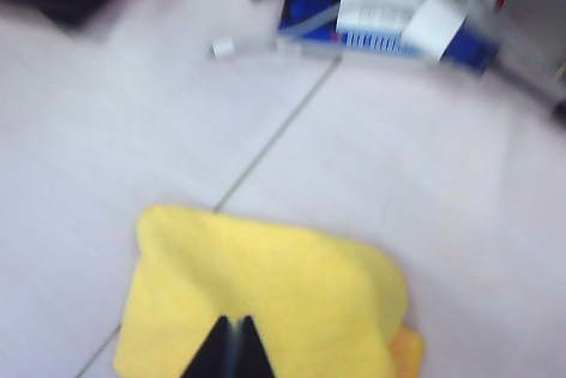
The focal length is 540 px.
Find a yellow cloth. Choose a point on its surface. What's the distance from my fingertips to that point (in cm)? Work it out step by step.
Where the fingertips would meet: pixel (234, 323), depth ≈ 9.6 cm
Yellow cloth: pixel (324, 295), depth ≈ 39.4 cm
Forward = object depth - fingertip depth = 39.4 - 9.6 = 29.8 cm
Right of the fingertips ≈ 3.7 cm
Down from the fingertips ≈ 9.6 cm
Total distance = √(forward² + right² + down²) = √(29.8² + 3.7² + 9.6²) = 31.5 cm
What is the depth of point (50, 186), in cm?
48.5
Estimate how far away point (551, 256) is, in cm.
42.7
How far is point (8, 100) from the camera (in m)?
0.526
